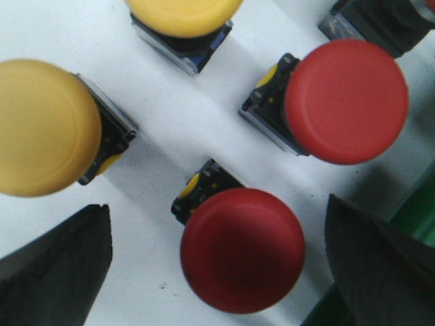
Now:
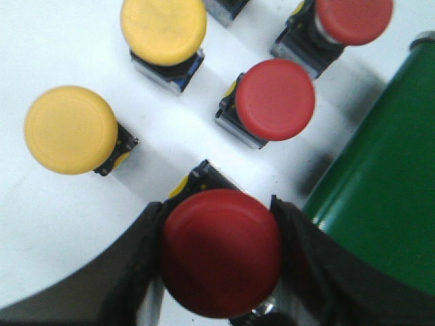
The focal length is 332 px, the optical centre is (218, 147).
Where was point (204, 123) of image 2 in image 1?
[225, 114]
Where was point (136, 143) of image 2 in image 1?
[132, 137]
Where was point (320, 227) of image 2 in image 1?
hidden
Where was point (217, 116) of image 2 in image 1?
[244, 108]
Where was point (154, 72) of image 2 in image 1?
[163, 43]
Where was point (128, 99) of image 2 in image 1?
[127, 75]
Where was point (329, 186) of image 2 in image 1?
[405, 229]
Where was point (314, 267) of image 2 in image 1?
on the gripper
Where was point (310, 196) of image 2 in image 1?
hidden
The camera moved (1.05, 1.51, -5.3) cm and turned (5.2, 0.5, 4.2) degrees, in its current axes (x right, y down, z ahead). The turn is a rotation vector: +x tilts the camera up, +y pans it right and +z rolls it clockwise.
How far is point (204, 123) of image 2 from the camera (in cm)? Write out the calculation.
Same point in image 1: (225, 114)
Lens distortion: small
Corrected for the turn = (225, 114) rotated by (-5.2, -0.5, -4.2) degrees = (221, 144)
Shift in y = 144 - 123 = 21 px
Pixels from centre = 144 - 147 = -3 px
Depth = (focal length × move down - pixels from centre × move ahead) / shift = (332 × 1.51 - (-3) × (-5.3)) / 21 = (501.32 - 15.9) / 21 = 485.42 / 21 = 23.1 cm
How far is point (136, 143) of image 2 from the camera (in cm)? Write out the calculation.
Same point in image 1: (132, 137)
Lens distortion: small
Corrected for the turn = (132, 137) rotated by (-5.2, -0.5, -4.2) degrees = (129, 174)
Shift in y = 174 - 143 = 31 px
Pixels from centre = 174 - 147 = 27 px
Depth = (focal length × move down - pixels from centre × move ahead) / shift = (332 × 1.51 - 27 × (-5.3)) / 31 = (501.32 - (-143.1)) / 31 = 644.42 / 31 = 20.8 cm
